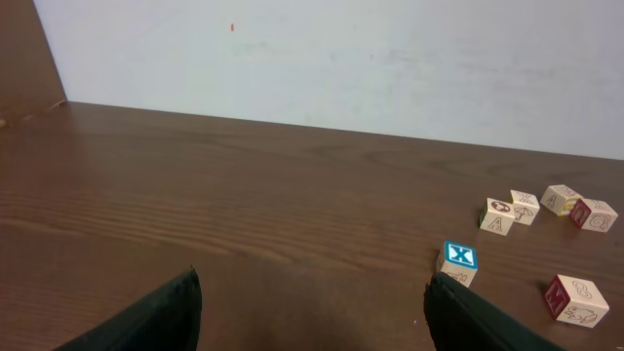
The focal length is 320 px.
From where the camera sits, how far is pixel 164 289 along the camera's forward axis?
0.256 feet

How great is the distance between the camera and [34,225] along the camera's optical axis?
337mm

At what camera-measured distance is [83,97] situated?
633 mm

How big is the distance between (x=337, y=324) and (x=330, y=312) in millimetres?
13

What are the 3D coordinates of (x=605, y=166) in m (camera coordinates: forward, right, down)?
(0.562, 0.523, -0.018)

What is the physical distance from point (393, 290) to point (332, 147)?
29.4cm

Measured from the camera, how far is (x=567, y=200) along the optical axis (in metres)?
0.409

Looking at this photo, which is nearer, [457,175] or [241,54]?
[457,175]

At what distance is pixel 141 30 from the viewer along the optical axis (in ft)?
1.814

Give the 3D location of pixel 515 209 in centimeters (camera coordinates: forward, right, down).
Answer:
(39.2, 25.0, 4.1)

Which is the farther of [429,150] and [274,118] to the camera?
[274,118]

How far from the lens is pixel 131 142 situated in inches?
20.07

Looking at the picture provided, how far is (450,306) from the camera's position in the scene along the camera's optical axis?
0.081 meters

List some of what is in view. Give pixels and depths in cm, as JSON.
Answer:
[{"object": "white wall", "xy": [391, 58], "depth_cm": 53.4}]

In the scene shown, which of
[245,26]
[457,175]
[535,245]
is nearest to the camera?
[535,245]

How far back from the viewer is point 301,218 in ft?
1.242

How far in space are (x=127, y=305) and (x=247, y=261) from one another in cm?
10.7

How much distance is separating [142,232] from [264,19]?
0.383 metres
